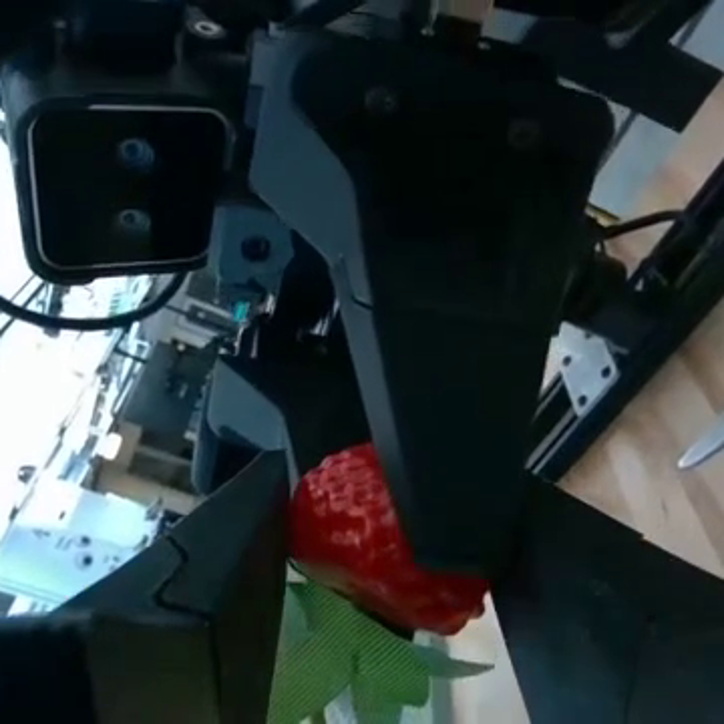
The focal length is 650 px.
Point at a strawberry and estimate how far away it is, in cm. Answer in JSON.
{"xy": [365, 533], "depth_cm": 8.7}
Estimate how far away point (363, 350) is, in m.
0.09
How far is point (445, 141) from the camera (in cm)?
10.6
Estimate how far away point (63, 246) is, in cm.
15.3
